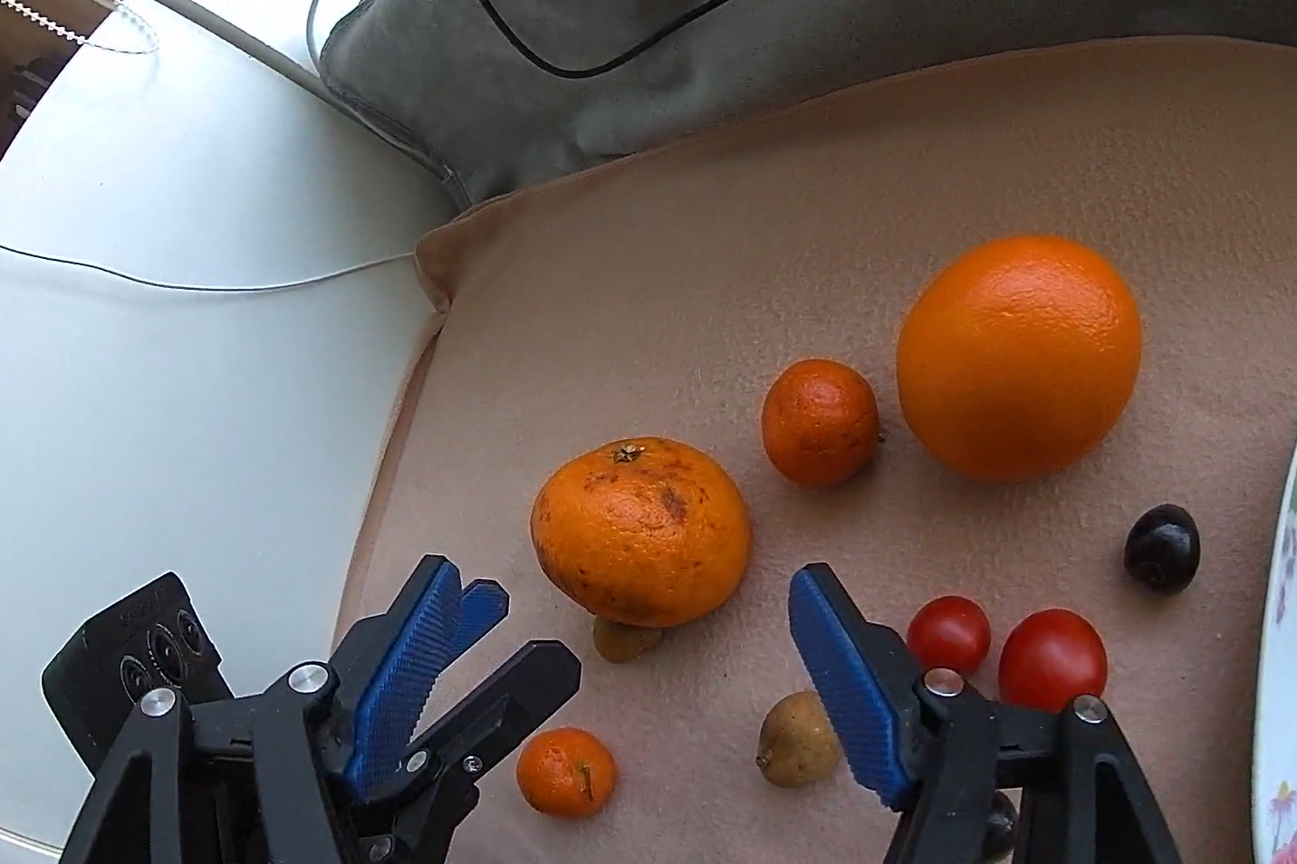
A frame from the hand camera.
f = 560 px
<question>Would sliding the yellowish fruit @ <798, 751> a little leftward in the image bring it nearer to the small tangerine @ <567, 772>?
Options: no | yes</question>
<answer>yes</answer>
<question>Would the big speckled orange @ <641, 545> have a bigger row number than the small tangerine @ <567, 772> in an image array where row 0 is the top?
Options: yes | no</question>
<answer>no</answer>
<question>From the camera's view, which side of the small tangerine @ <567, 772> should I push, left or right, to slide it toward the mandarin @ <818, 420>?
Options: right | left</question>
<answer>left</answer>
